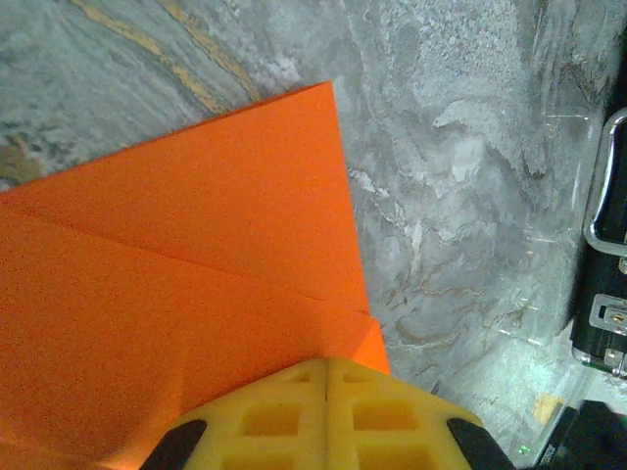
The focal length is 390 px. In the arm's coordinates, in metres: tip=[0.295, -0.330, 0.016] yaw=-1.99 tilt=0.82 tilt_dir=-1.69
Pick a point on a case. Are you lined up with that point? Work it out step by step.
Case: at (605, 294)
Spot straight below the gripper: (316, 376)
Gap right in the image: about 0.286 m
Gap up in the image: about -0.055 m, after correcting for the viewing angle (in raw pixels, the point is above the landing spot)
Image right, in the arm's axes = (cos(yaw), sin(yaw)) = (cos(-1.99), sin(-1.99)) = (-0.407, -0.913)
Image up, in the arm's axes = (-sin(yaw), cos(yaw)) = (0.913, -0.407)
Move = gap right * image right + gap up * image up = 0.286 * (-0.407, -0.913) + (-0.055) * (0.913, -0.407) = (-0.167, -0.239) m
New position = tip + move = (0.295, -0.330) + (-0.167, -0.239) = (0.128, -0.569) m
Length of the move = sqrt((-0.167)^2 + (-0.239)^2) = 0.292 m
Lined up (within 0.02 m)? 0.292 >= 0.02, so no
